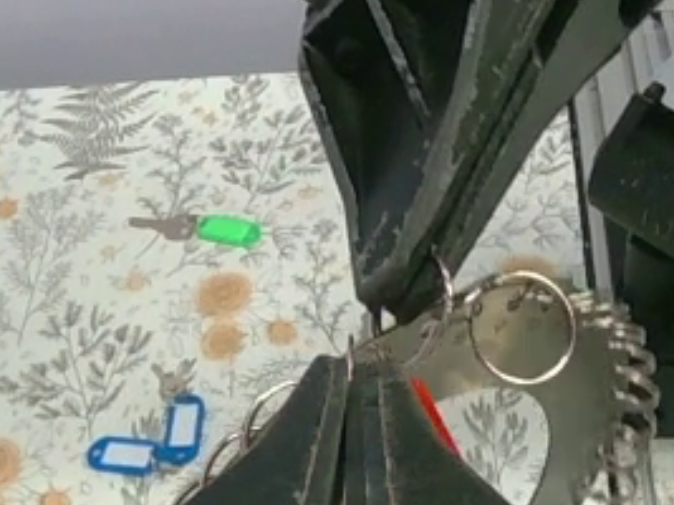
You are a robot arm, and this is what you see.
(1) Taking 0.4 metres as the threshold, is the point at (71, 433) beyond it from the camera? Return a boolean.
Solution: True
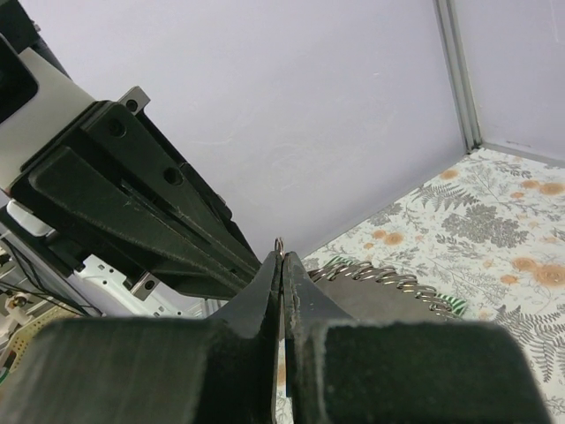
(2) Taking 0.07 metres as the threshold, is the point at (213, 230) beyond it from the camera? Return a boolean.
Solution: True
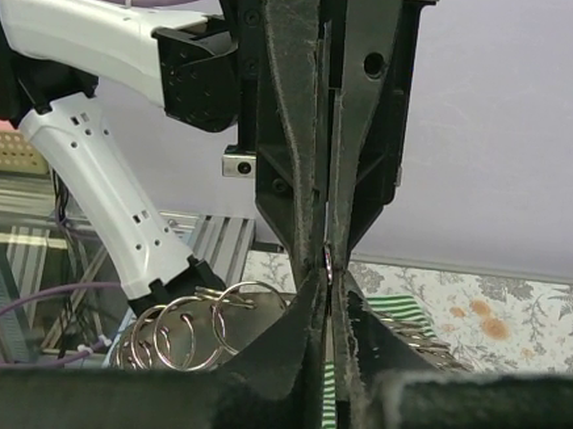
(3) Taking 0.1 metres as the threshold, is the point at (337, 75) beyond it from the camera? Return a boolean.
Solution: True
